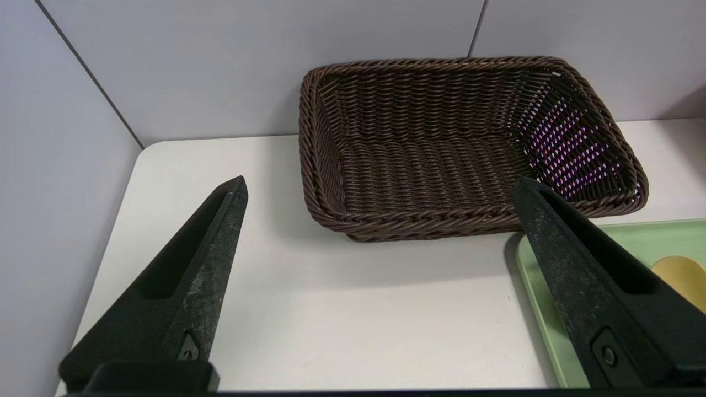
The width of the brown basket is 19.1 cm.
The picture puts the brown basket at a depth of 43.7 cm.
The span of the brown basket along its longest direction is 29.9 cm.
